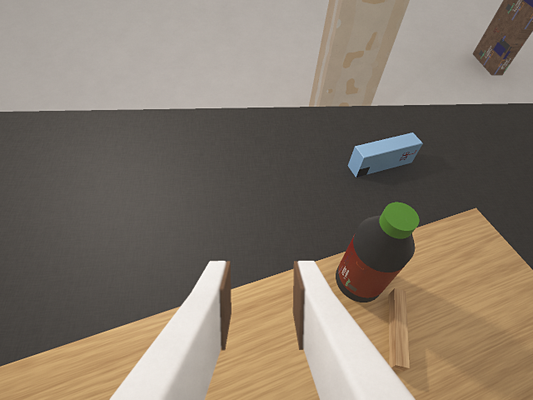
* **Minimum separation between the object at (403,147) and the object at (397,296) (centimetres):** 17.8 cm
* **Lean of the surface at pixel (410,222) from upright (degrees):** 90 degrees
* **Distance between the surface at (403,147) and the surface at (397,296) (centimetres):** 22.0 cm
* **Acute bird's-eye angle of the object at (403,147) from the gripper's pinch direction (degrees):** 20 degrees
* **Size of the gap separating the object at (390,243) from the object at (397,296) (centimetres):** 0.8 cm
